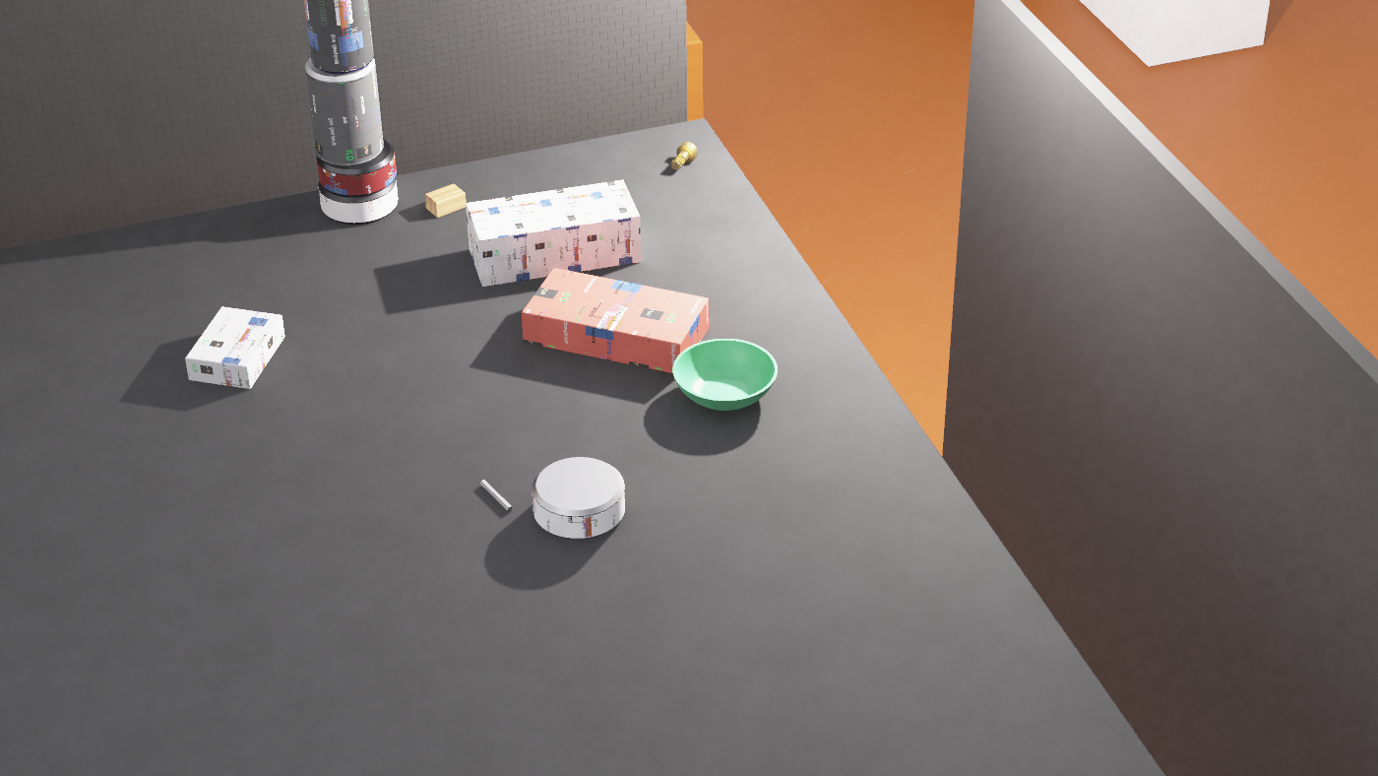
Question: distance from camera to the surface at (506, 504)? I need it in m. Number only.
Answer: 2.15

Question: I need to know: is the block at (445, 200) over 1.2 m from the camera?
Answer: Yep

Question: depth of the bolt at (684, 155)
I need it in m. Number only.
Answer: 2.63

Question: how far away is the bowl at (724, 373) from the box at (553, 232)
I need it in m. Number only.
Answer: 0.26

